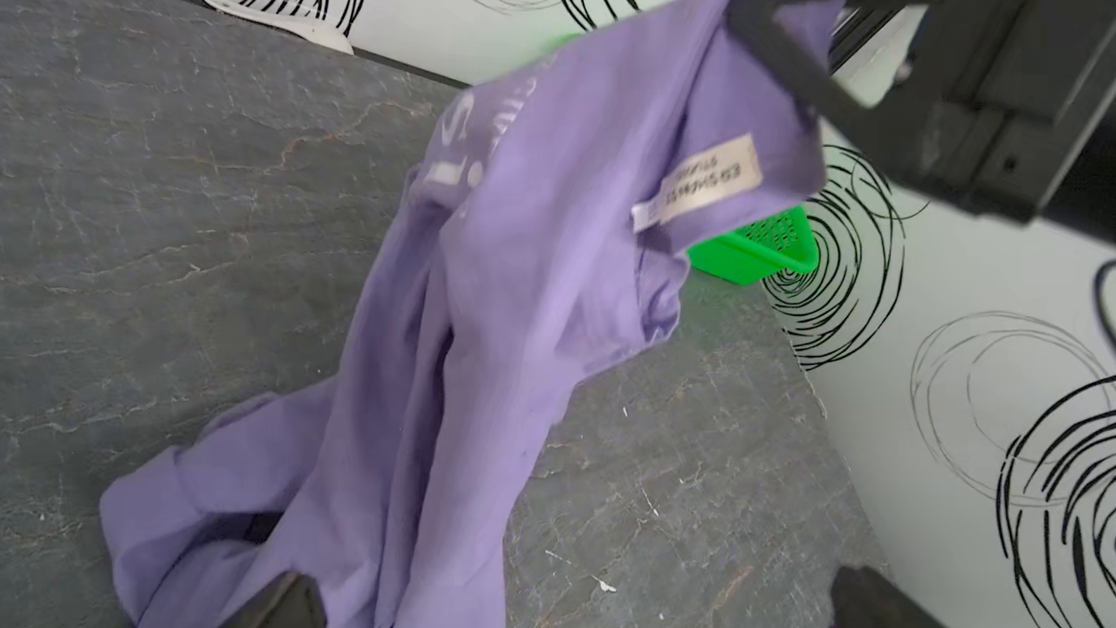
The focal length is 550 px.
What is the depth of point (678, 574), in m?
0.472
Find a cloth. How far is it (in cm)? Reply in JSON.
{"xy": [516, 292], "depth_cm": 19.6}
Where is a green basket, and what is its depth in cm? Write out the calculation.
Pixel: (750, 265)
Opposite edges: (710, 274), (812, 235)
Apparent span = sqrt((812 - 710)^2 + (274 - 235)^2) = 109 px
Physical span ≈ 14.9 cm
Depth = focal length * physical span / apparent span = 550 * 14.9 / 109 = 75.2 cm
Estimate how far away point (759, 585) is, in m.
0.515
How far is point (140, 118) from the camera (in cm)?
41.1
